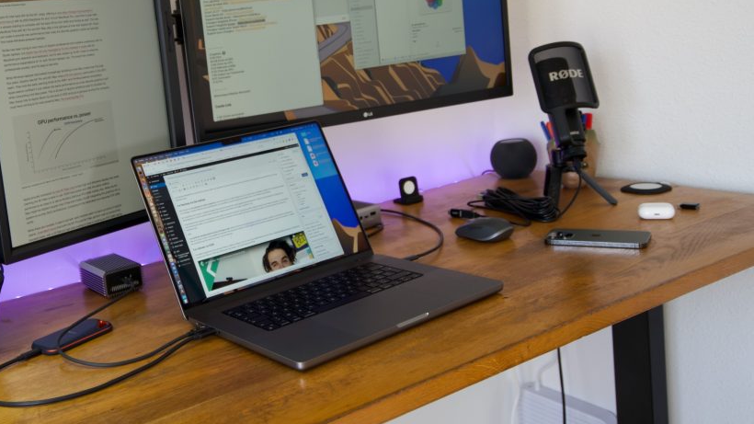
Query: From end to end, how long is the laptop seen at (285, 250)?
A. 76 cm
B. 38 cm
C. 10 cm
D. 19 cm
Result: B
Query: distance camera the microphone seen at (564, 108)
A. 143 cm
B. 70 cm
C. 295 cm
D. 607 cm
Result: A
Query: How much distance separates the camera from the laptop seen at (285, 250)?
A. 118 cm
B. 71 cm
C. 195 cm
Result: A
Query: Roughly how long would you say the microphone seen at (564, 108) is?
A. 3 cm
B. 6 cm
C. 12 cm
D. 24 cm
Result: D
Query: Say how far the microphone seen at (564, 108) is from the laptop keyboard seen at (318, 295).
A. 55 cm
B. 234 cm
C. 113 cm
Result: A
